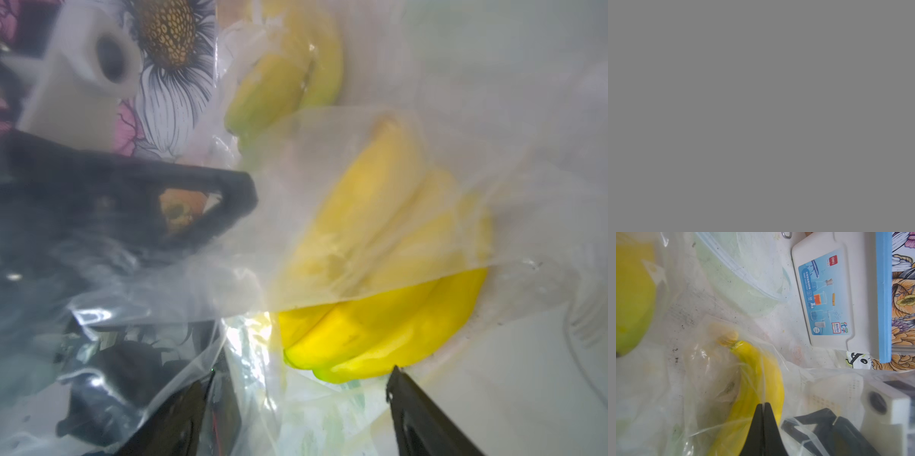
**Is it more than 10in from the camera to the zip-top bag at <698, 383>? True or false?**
false

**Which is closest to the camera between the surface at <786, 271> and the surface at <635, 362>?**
the surface at <635, 362>

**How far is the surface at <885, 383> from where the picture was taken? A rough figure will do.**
6in

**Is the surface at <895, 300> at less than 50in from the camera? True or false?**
true

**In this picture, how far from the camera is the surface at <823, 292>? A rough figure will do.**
12in

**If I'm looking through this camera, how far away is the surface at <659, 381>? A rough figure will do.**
5in

